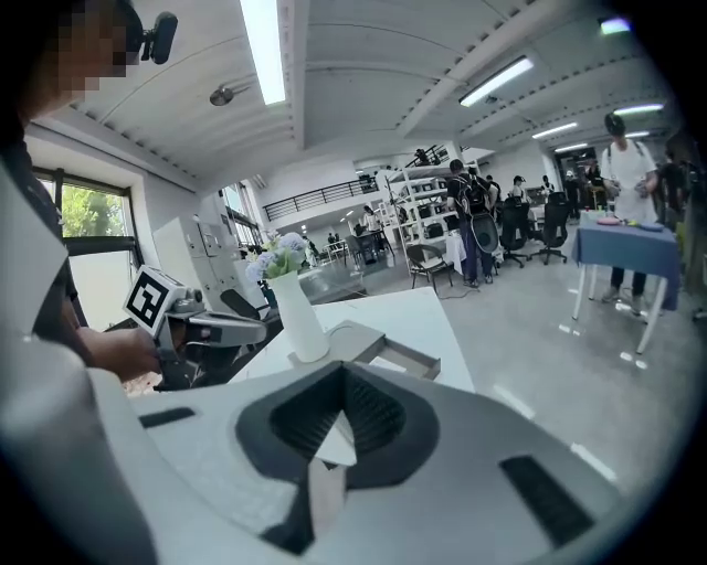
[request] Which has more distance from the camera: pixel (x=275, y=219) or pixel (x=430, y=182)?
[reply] pixel (x=275, y=219)
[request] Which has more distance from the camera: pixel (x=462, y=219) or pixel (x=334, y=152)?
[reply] pixel (x=334, y=152)
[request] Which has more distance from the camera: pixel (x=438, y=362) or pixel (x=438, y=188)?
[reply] pixel (x=438, y=188)
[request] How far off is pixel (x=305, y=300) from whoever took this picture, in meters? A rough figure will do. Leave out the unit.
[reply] 0.4
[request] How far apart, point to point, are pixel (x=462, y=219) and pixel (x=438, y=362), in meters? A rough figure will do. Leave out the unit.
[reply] 2.1
